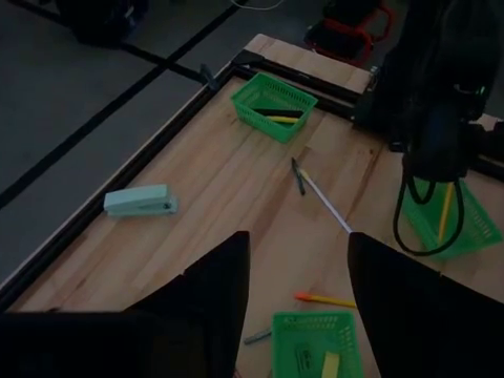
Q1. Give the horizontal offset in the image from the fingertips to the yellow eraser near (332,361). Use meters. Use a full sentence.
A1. The lateral shift required before the jaws line up with the yellow eraser near (332,361) is 0.073 m to the right.

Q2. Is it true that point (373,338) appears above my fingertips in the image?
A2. No.

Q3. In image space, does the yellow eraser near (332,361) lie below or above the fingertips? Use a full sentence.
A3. In the image, the yellow eraser near (332,361) is below the fingertips.

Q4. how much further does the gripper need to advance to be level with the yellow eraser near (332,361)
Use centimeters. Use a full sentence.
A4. In the gripper's forward direction, the gap from the tips to the yellow eraser near (332,361) measures 27.4 cm.

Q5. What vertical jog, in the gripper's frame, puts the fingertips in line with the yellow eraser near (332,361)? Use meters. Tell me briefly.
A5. Move the gripper 0.335 m down.

